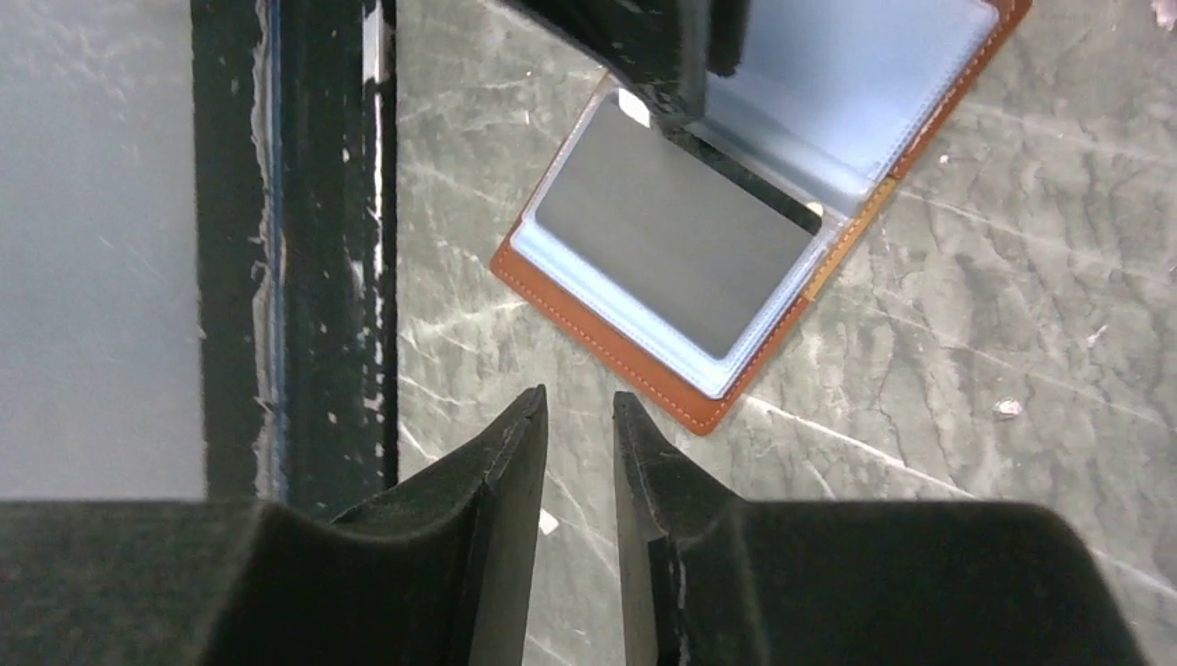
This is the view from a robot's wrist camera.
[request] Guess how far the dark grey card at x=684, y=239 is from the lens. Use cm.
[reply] The depth is 20.4 centimeters.
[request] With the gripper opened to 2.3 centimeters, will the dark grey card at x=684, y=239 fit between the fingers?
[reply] No.
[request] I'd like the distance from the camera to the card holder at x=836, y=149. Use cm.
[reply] 18.6 centimeters from the camera.
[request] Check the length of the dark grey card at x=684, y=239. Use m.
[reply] It measures roughly 0.086 meters.
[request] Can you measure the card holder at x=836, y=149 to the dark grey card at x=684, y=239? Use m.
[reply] Roughly 0.054 meters in a straight line.
